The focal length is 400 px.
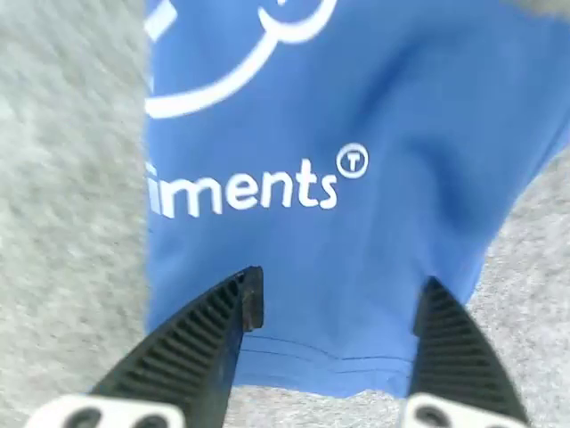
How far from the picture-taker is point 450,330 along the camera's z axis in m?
0.102

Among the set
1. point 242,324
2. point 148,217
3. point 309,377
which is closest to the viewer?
point 242,324

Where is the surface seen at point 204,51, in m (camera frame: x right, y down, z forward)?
(-0.029, -0.052, 0.129)

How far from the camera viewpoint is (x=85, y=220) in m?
0.178

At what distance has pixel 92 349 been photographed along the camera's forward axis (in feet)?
0.684

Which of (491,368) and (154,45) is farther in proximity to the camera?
(154,45)

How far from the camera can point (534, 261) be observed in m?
0.186

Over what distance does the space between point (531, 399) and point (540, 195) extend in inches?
4.90

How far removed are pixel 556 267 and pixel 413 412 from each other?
153 mm

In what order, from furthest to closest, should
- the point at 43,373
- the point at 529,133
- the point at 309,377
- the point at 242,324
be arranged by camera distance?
the point at 43,373
the point at 309,377
the point at 529,133
the point at 242,324

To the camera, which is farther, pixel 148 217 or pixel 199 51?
pixel 148 217

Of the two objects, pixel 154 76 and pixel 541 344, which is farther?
pixel 541 344

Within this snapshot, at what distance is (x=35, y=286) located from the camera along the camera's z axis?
0.192 m

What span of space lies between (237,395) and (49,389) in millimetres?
103

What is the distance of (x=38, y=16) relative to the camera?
0.470 feet

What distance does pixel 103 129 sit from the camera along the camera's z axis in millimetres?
161

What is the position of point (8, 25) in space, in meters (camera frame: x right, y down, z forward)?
(-0.104, -0.069, 0.144)

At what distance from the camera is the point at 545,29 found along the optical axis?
0.140 meters

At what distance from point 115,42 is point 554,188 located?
0.185 m

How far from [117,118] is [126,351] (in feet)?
0.399

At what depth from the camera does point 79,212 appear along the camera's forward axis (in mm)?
176

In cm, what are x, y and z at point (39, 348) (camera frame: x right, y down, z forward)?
(-13.2, 6.9, 20.8)
